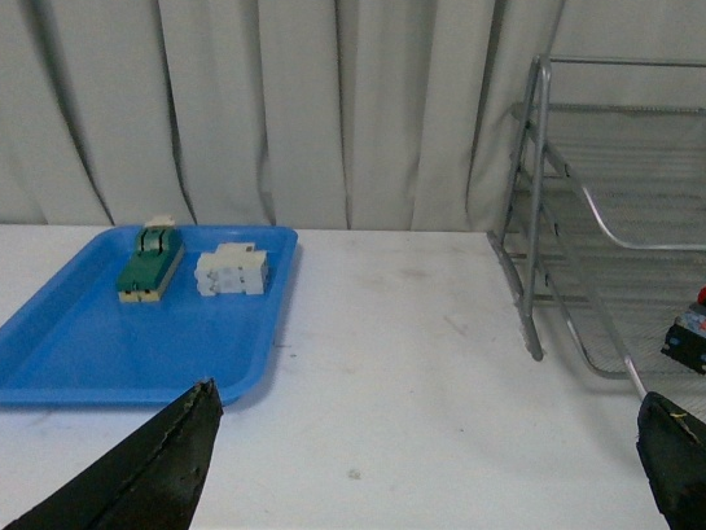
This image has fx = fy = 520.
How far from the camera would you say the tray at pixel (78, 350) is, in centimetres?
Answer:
53.0 cm from the camera.
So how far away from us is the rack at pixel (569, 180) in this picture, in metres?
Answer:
Its depth is about 0.426 m.
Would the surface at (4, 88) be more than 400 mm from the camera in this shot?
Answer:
Yes
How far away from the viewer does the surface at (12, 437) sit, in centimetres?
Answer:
It's roughly 43.5 cm from the lens.
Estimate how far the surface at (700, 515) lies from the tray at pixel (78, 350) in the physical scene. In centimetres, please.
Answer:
I'd say 56.3 cm.
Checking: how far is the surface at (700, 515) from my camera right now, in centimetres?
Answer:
7.8 cm or so.
